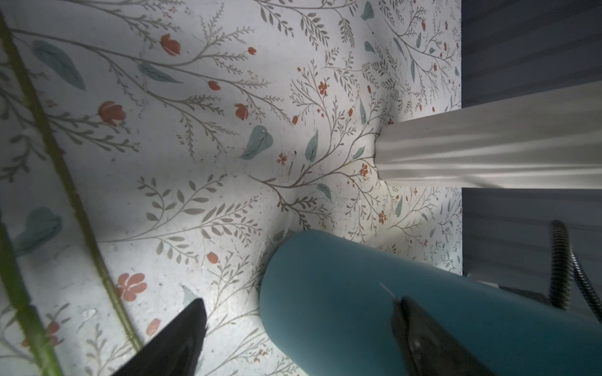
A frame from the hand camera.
> How far away does the white ribbed vase at (x=490, y=152) sit from the point where this was shot? [cm] No need to be exact.
It's 19cm away.
> How far away does pixel (x=510, y=80) sit from the point where this was shot? [cm] No need to be exact.
It's 49cm away.
> How far away does pixel (x=124, y=29) sit from the point where this was shot? [cm] No need to be exact.
It's 12cm away.
